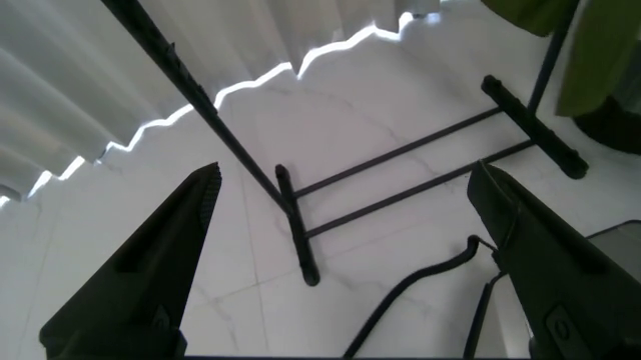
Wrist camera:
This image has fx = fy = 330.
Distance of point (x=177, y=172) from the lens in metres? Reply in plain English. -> It's roughly 1.208m from the lens.
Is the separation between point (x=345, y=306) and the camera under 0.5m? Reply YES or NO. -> NO
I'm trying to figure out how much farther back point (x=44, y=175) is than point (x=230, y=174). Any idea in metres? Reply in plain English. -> Point (x=44, y=175) is farther by 0.256m.
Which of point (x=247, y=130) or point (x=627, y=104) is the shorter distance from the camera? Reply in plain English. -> Point (x=627, y=104).
